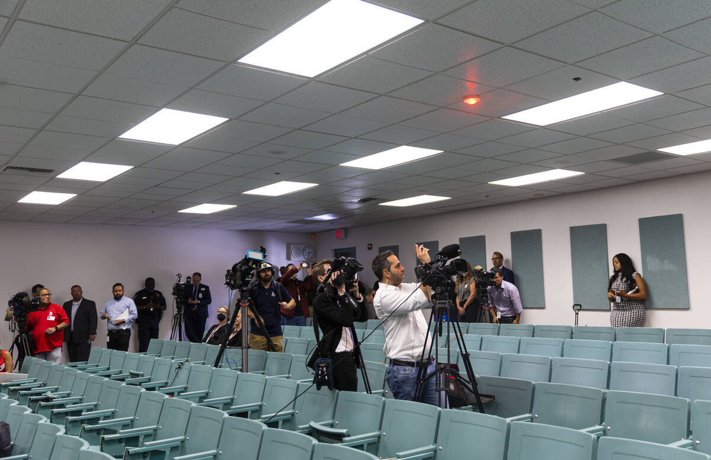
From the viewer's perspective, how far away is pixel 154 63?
12.5 ft

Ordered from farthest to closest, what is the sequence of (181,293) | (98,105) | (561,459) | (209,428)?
(181,293) > (98,105) > (209,428) > (561,459)

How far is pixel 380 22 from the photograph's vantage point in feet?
11.0

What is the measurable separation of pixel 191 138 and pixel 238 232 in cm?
841

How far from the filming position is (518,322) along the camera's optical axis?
1010 centimetres

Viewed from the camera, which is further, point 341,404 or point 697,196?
point 697,196

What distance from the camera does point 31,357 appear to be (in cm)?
729

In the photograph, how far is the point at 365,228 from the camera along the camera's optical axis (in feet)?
44.2

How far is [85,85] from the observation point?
4.20 metres

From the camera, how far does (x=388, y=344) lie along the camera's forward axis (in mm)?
3840

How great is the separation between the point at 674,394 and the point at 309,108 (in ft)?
12.2

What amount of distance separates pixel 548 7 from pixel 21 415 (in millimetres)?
4340

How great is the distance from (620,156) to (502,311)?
3.48 meters

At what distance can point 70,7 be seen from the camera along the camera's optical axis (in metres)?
3.04

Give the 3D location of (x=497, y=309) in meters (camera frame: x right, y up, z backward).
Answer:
(2.46, -1.37, -9.52)

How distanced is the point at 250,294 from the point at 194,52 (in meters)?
3.01

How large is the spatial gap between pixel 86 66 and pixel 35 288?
28.1 feet

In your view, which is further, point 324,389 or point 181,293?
point 181,293

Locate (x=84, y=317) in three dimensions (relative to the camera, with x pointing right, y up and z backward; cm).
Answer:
(-522, -168, -1061)

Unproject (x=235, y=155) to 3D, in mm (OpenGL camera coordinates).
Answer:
(-1403, 873, -6441)

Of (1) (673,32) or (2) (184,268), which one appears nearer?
(1) (673,32)

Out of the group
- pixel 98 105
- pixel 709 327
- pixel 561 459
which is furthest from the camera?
pixel 709 327

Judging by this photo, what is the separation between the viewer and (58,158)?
20.7 feet
